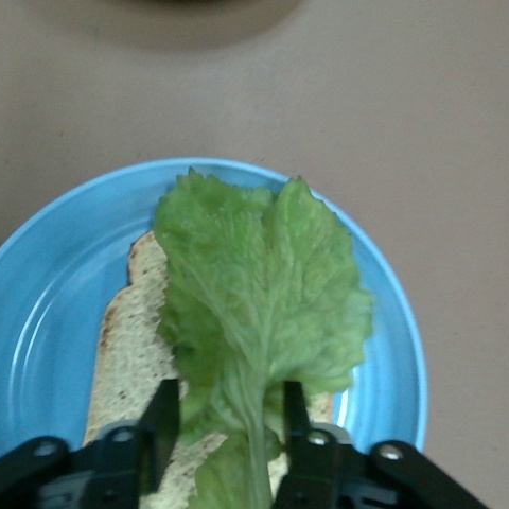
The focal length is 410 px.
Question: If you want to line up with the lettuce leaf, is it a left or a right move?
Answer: right

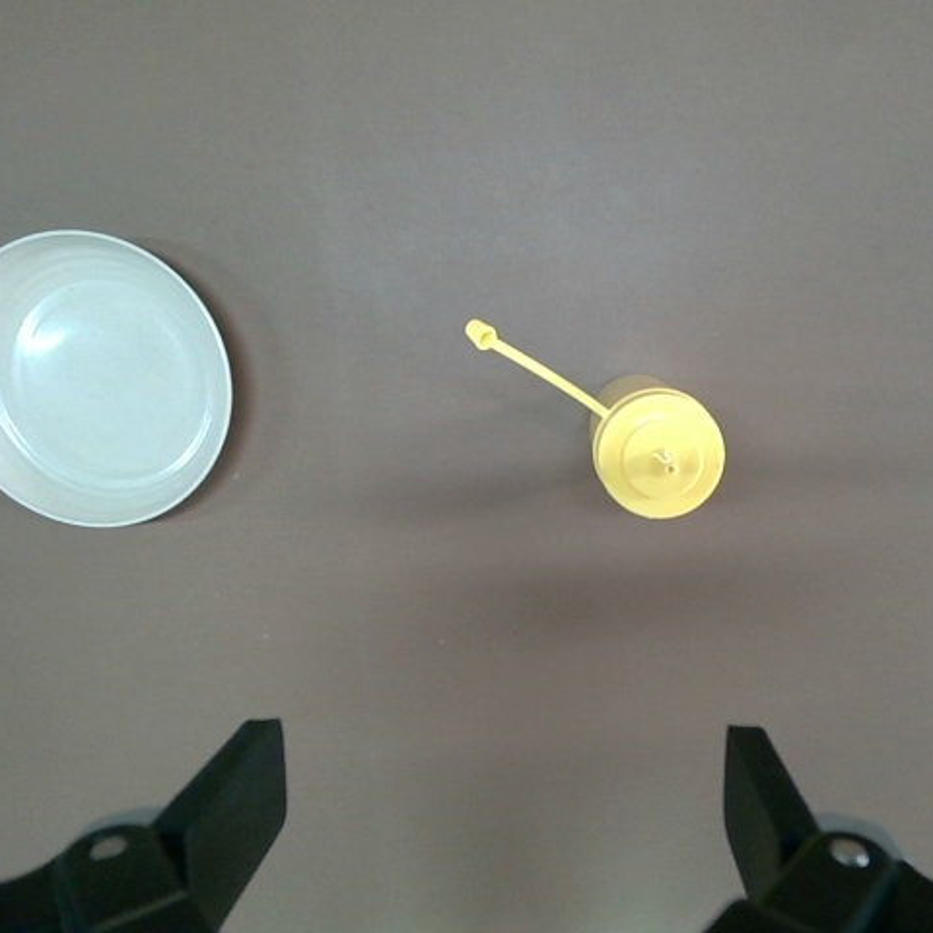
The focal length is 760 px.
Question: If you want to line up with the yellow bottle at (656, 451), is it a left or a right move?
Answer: right

